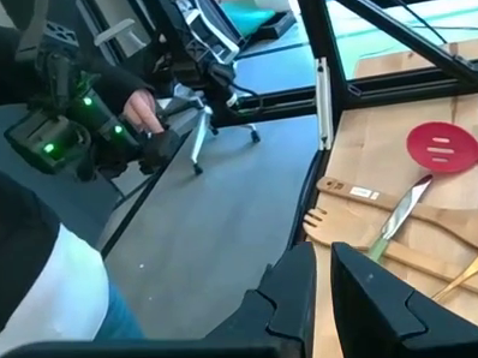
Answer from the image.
Q1. Give me the fingertip distance to the small knife. [m] Tell me briefly.
A1. Approximately 0.416 metres.

Q2. how far is the wooden utensil seen at column 334, row 225 off the gripper centerline, left or right, in m? Tell me briefly.
A2. 0.050 metres to the right, roughly.

Q3. What's the along-axis gap between the gripper tips and the wooden utensil seen at column 334, row 225, in m? Tell me briefly.
A3. 0.370 metres or so.

